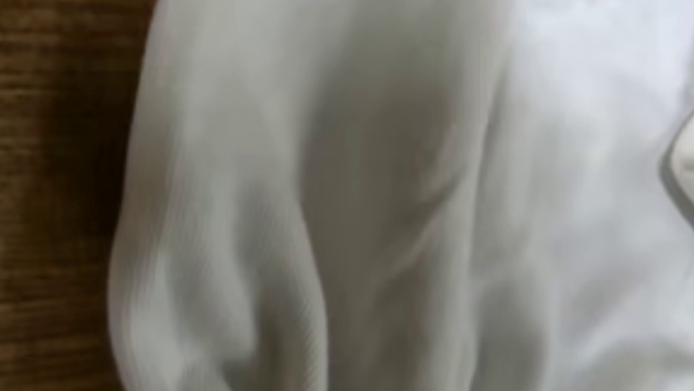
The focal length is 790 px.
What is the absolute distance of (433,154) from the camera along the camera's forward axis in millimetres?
114

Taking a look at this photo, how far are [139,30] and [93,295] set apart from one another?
1.27 inches

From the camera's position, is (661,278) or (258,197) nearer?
(258,197)

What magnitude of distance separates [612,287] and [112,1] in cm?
9.4

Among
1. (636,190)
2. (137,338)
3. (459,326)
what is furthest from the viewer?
(636,190)

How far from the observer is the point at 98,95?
9.1cm

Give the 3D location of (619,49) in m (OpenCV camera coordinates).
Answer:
(0.043, -0.023, 0.133)

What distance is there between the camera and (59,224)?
0.090m

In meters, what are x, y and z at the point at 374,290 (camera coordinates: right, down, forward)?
(0.004, 0.013, 0.111)

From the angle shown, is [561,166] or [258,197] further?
[561,166]

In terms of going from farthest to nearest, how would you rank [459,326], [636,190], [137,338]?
1. [636,190]
2. [459,326]
3. [137,338]

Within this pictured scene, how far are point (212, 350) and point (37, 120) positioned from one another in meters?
0.035

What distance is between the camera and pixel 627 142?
0.447ft

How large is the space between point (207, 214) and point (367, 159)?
0.081 ft

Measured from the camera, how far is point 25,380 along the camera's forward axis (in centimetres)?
8.9

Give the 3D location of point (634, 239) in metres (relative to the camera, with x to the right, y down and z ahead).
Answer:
(0.048, 0.008, 0.140)

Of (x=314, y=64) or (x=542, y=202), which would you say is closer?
(x=314, y=64)

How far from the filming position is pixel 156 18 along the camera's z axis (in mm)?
93

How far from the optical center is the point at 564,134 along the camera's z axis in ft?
0.422

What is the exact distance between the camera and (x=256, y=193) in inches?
3.94

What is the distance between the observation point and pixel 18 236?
0.286 ft
